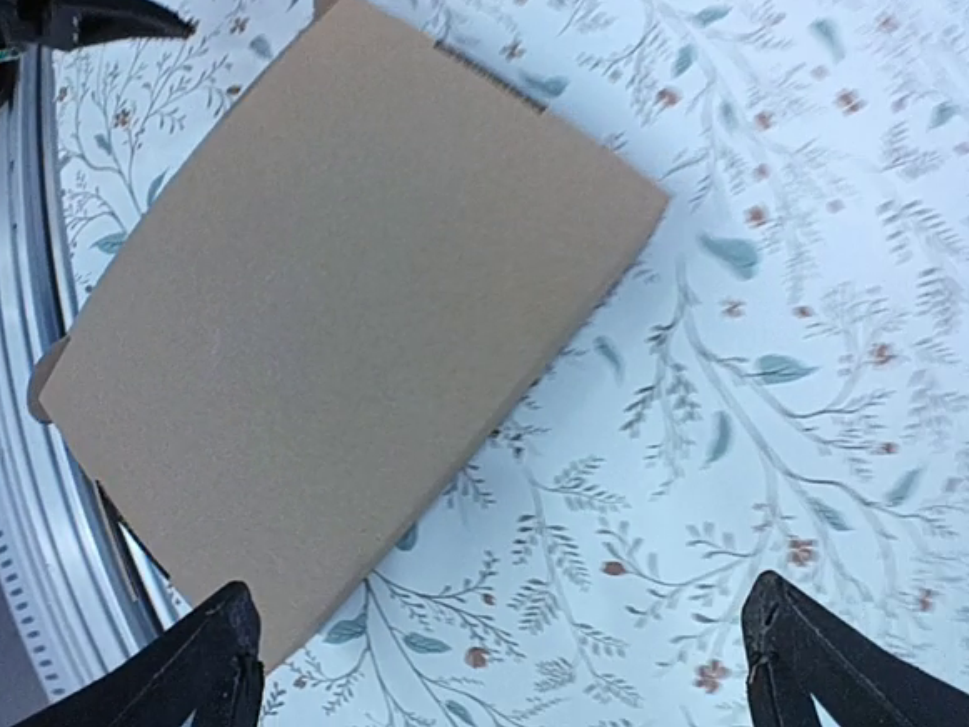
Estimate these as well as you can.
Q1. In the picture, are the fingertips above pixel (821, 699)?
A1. Yes.

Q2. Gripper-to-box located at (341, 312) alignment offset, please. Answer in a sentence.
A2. Centering the claw on the box means moving it 5.9cm left and 0.3cm up.

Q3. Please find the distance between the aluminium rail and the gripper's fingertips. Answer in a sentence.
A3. The aluminium rail lies roughly 39.9cm from the fingertips.

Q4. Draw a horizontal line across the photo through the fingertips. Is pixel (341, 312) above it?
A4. Yes.

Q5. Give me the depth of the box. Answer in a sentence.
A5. The distance between the lens and the box is 21.1cm.

